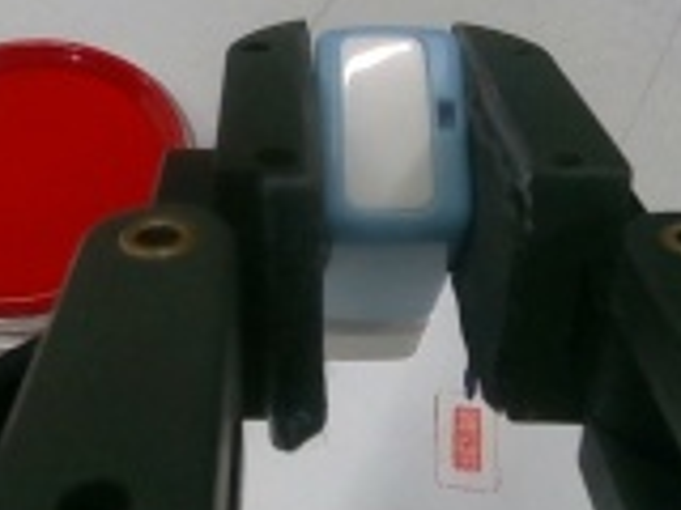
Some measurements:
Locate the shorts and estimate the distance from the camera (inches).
not in view

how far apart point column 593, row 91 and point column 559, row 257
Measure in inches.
7.4

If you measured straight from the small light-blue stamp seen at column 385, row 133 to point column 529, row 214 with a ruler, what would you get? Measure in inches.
0.9

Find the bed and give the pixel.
not visible

